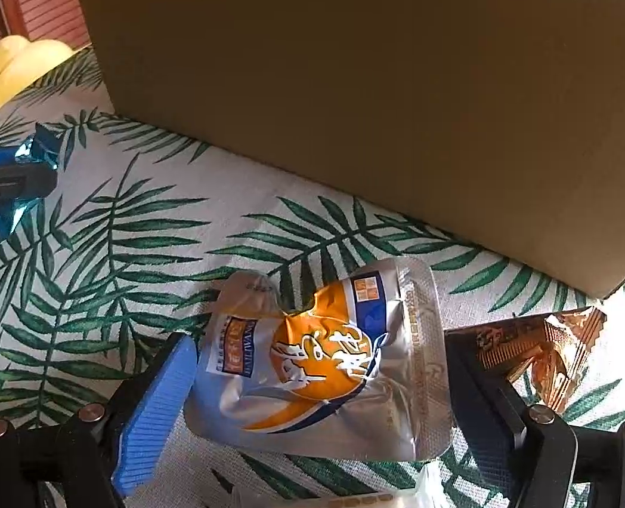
Between the surface at (216, 484) and the surface at (133, 6), what's the distance? (in centimeters) Return JSON.
=> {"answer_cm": 19}
Tell me the distance from the viewpoint to the surface at (144, 492). (in centimeters) Return JSON.
=> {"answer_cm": 9}
Does the surface at (216, 484) lie beyond 7.1cm of the camera? Return JSON.
=> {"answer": true}
How far from the camera would you say the surface at (390, 499) is? (in centimeters) Return JSON.
=> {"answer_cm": 8}
distance camera the surface at (200, 117)
(in centimeters) Return JSON.
=> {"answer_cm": 17}
